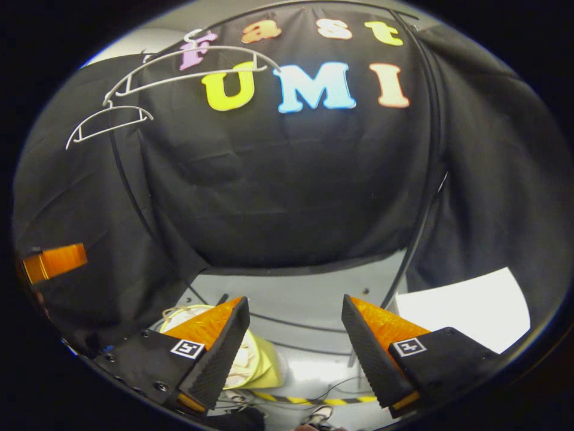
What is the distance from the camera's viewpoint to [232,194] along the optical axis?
3.463ft

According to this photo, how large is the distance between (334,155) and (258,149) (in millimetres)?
379

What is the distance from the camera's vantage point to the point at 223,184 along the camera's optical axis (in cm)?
102.3

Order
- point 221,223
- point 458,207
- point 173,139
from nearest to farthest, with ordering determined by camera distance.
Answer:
1. point 458,207
2. point 173,139
3. point 221,223

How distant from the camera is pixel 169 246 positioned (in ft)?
3.999

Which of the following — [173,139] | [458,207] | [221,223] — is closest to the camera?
[458,207]

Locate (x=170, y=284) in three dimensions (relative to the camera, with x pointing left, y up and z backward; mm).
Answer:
(835, -545, -1089)

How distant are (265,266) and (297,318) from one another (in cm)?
51.7

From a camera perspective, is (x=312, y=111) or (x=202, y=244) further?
(x=202, y=244)

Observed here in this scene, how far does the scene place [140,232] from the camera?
36.39 inches

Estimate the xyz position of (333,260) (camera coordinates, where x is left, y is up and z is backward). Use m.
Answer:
(-0.333, -0.365, -1.299)

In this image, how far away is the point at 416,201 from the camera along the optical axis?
2.969ft

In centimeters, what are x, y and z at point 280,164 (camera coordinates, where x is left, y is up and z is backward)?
(3.6, 29.4, -93.9)

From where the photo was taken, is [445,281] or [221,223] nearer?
[445,281]

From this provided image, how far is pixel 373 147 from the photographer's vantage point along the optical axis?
0.825m

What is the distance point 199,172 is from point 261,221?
495mm

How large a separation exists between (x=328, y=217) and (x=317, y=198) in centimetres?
15.6

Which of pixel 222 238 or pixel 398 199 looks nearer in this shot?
pixel 398 199

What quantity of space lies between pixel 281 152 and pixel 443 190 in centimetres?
91.1

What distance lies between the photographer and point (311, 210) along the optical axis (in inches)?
42.18

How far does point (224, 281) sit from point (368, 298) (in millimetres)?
1040

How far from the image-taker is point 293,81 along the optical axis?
68.7cm

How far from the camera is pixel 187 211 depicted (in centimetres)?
113.3
